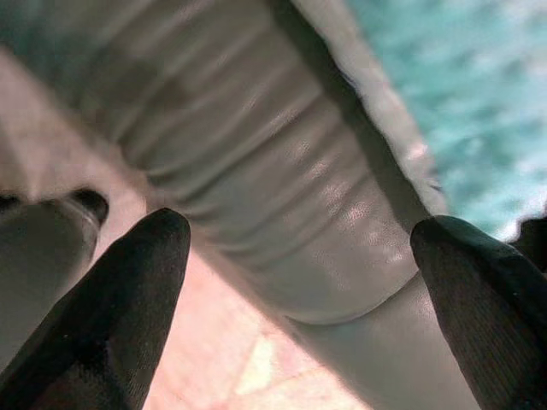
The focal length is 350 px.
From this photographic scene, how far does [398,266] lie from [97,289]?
0.209 m

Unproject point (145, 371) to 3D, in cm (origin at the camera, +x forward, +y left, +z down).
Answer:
(7.3, 2.7, 3.6)

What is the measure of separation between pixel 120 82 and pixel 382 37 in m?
0.128

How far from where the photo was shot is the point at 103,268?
69 millimetres

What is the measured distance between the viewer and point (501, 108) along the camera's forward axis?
0.135 m

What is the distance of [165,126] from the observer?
0.608 feet

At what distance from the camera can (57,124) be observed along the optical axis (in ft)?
1.823

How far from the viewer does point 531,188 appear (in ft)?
0.489

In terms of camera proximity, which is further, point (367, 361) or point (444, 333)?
point (367, 361)

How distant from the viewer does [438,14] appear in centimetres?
12.3

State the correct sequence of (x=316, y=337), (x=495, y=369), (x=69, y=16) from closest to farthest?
(x=495, y=369) < (x=69, y=16) < (x=316, y=337)

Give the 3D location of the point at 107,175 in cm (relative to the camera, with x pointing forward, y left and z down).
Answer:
(58.7, 28.1, -4.7)

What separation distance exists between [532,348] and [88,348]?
0.239 feet

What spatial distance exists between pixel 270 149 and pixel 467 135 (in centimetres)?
9.5

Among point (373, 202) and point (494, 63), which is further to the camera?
point (373, 202)

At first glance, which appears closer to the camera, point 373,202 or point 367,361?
point 373,202

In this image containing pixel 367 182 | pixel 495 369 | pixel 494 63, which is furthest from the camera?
pixel 367 182

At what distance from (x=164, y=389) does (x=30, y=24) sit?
67.4 cm

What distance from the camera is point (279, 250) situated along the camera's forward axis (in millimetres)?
219

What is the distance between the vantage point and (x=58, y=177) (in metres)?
0.562

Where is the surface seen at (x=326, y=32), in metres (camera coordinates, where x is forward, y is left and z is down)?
(0.148, -0.023, -0.073)

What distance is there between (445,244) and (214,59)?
14.0 centimetres

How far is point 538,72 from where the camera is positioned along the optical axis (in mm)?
130
